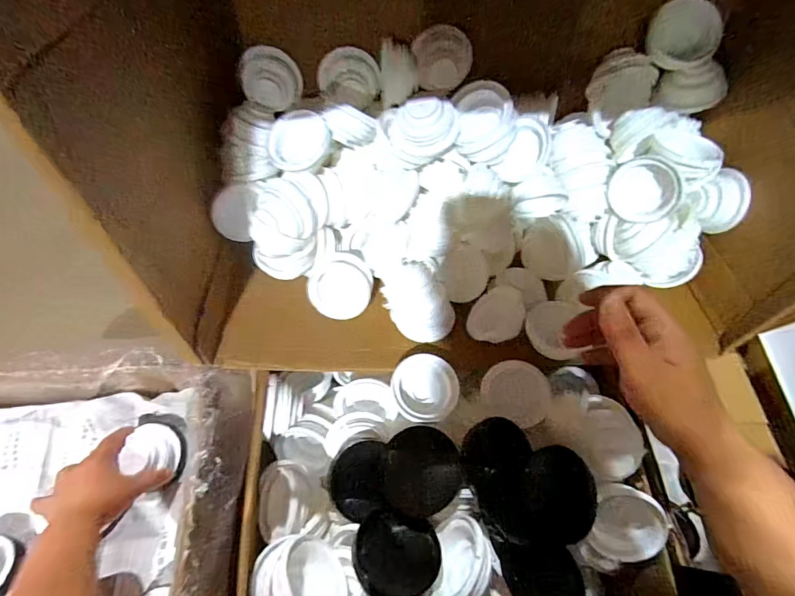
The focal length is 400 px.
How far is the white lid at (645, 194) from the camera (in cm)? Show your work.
Edges: (607, 191), (683, 191)
True span ≈ 9.6 cm
Apparent span = 683 - 607 = 76 px
Depth = focal length × true span / apparent span = 400 × 9.6 / 76 = 50.5 cm
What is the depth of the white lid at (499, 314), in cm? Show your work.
Edges: (468, 315), (525, 315)
True span ≈ 7.6 cm
Apparent span = 525 - 468 = 57 px
Depth = focal length × true span / apparent span = 400 × 7.6 / 57 = 53.3 cm
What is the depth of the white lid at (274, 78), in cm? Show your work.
Edges: (274, 46), (274, 112)
True span ≈ 8.5 cm
Apparent span = 112 - 46 = 66 px
Depth = focal length × true span / apparent span = 400 × 8.5 / 66 = 51.5 cm
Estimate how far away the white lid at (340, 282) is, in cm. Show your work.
Edges: (340, 251), (340, 320)
True span ≈ 9.2 cm
Apparent span = 320 - 251 = 69 px
Depth = focal length × true span / apparent span = 400 × 9.2 / 69 = 53.3 cm
